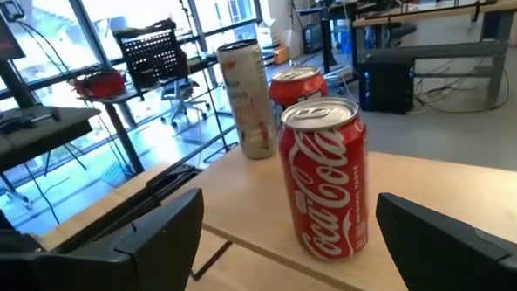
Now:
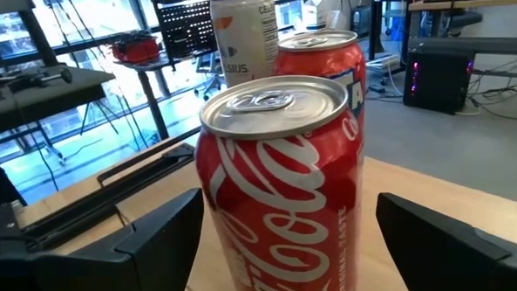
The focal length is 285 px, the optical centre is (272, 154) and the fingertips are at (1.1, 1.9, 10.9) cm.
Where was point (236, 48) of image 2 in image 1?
[239, 81]
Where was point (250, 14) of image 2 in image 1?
[247, 58]
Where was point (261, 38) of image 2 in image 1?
[256, 73]
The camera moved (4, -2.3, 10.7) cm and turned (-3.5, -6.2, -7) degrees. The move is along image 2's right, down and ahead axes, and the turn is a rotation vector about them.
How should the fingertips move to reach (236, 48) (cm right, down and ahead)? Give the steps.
Match in image 1: (239, 81)
Lens distortion: small
Without the rotation = (239, 81) rotated by (3.5, 6.2, 7) degrees = (280, 61)
Disparity in x = 280 − 236 = 44 px
Pixels from centre = 280 − 272 = 8 px
Depth = (focal length × move right − pixels from centre × move ahead) ÷ disparity = (285 × 4 − 8 × 10.7) ÷ 44 = (1140 − 85.6) ÷ 44 = 1054.4 ÷ 44 = 24.0 cm
Right of the camera = (x − centre x) × depth ÷ focal length = (236 − 272) × 24.0 ÷ 285 = -3.0 cm
Down from the camera = (y − centre y) × depth ÷ focal length = (48 − 154) × 24.0 ÷ 285 = -8.9 cm
Offset = (right, down, depth) − fingertips = (-3.0, -8.9, 24.0) − (1.1, 1.9, 10.9) = (-4.1, -10.8, 13.1) cm
Is that point where the fingertips would close? no
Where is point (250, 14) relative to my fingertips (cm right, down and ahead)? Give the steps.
Match in image 1: (247, 58)
Lens distortion: small
Without the rotation = (247, 58) rotated by (3.5, 6.2, 7) degrees = (291, 38)
Disparity in x = 291 − 250 = 41 px
Pixels from centre = 291 − 272 = 19 px
Depth = (focal length × move right − pixels from centre × move ahead) ÷ disparity = (285 × 4 − 19 × 10.7) ÷ 41 = (1140 − 203.3) ÷ 41 = 936.7 ÷ 41 = 22.8 cm
Right of the camera = (x − centre x) × depth ÷ focal length = (250 − 272) × 22.8 ÷ 285 = -1.8 cm
Down from the camera = (y − centre y) × depth ÷ focal length = (14 − 154) × 22.8 ÷ 285 = -11.2 cm
Offset = (right, down, depth) − fingertips = (-1.8, -11.2, 22.8) − (1.1, 1.9, 10.9) = (-2.9, -13.1, 11.9) cm
Is that point where the fingertips would close? no
